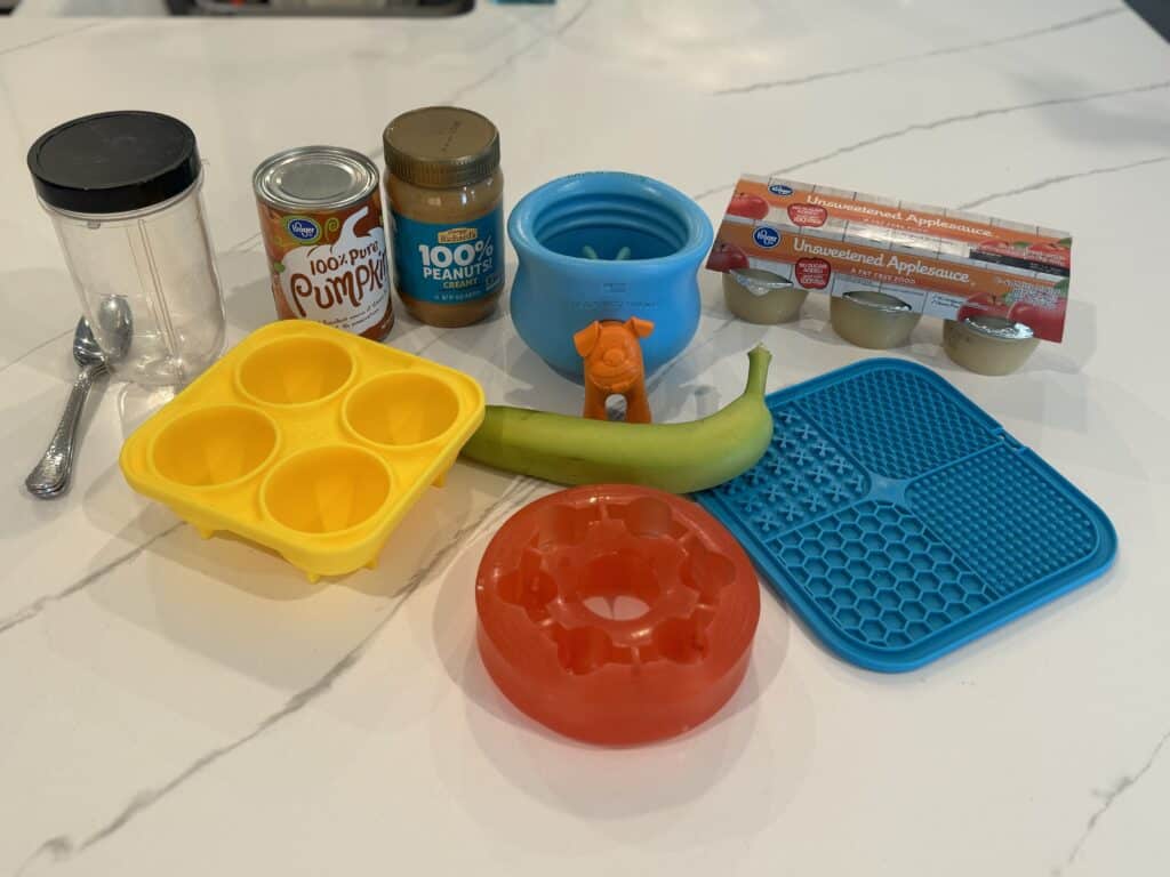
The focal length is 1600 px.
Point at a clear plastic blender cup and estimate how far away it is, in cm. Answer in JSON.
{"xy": [136, 238], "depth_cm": 90.7}
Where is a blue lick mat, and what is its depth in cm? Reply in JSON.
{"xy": [907, 517], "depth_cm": 85.0}
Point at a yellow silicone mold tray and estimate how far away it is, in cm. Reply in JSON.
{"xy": [306, 443], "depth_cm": 81.6}
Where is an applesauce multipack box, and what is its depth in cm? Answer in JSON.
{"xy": [896, 252], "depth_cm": 92.5}
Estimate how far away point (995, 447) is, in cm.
89.8
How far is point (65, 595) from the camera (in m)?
0.806
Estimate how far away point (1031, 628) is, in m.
0.814
